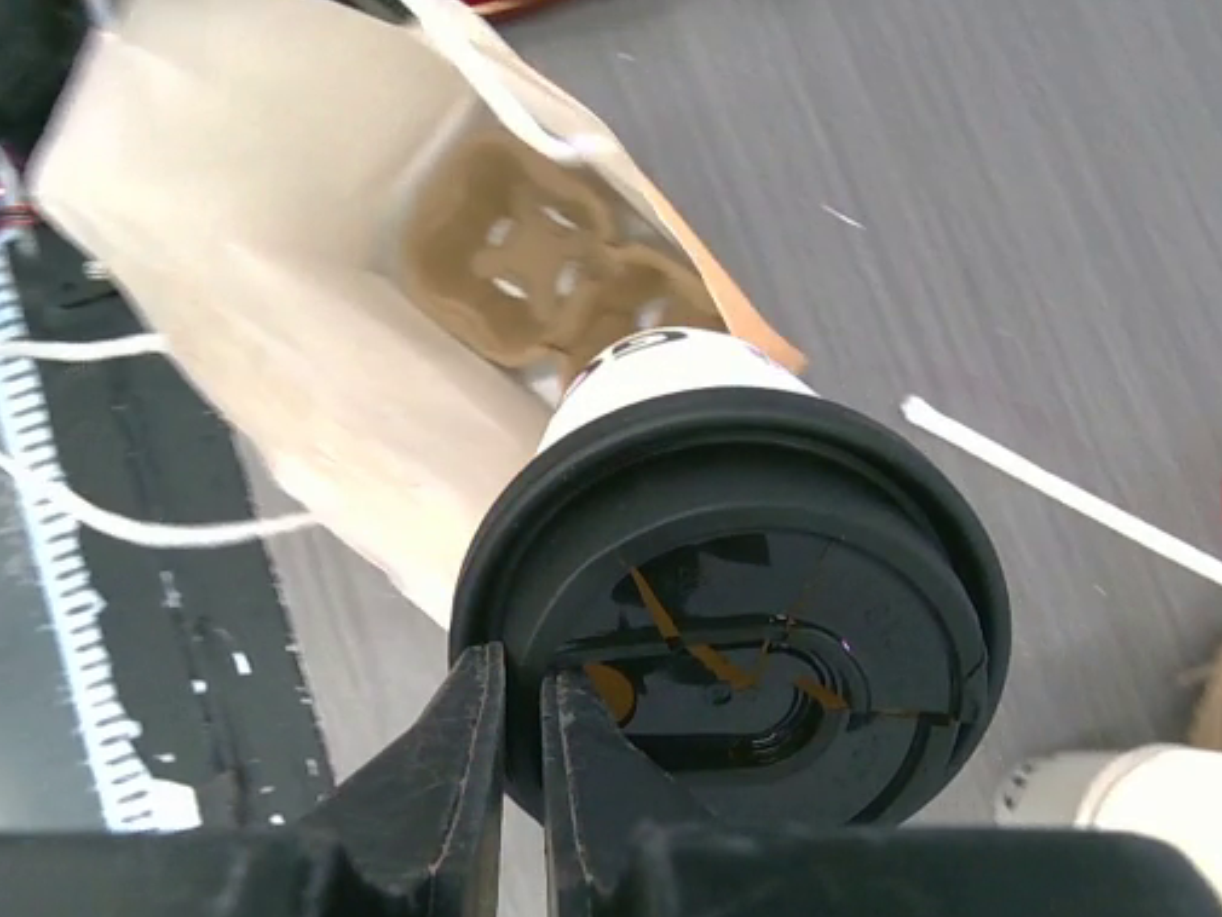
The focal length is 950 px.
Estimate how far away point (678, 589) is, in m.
0.136
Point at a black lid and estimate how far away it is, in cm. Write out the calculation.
Position in the image: (765, 579)
Opposite edges: (459, 596), (1008, 614)
Apparent size = √((1008 − 459)² + (614 − 596)²) = 549 px
Physical size ≈ 8.3 cm
Depth = focal length × physical size ÷ apparent size = 950 × 8.3 ÷ 549 = 14.4 cm
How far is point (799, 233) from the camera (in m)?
0.546
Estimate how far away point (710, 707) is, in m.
0.143
